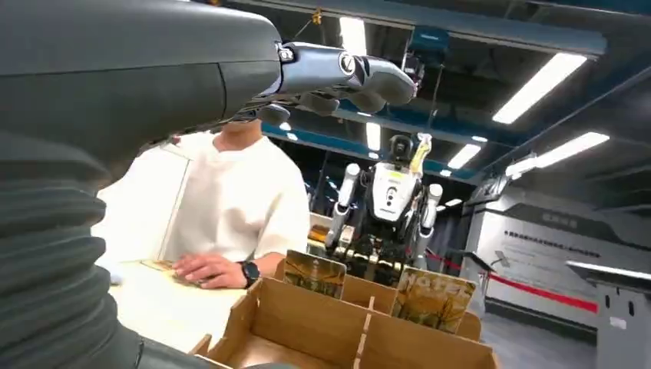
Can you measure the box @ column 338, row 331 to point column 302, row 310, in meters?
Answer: Approximately 0.03 meters.
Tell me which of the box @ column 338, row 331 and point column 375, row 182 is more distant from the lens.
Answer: The farther one is point column 375, row 182.
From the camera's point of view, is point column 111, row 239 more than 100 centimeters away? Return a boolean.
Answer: false
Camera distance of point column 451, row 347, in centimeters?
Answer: It's roughly 23 centimeters from the lens.
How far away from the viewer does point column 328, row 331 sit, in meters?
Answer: Approximately 0.25 meters.
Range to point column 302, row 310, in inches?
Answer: 10 inches from the camera.
